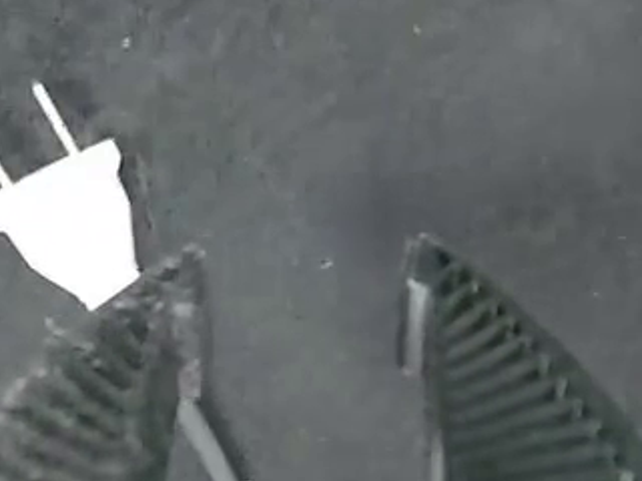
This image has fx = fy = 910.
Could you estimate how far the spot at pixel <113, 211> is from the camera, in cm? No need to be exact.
about 16 cm

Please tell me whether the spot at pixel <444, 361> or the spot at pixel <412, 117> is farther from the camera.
the spot at pixel <412, 117>

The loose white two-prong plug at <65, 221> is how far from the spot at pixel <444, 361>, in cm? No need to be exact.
about 8 cm

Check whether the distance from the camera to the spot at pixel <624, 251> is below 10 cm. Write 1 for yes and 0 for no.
0

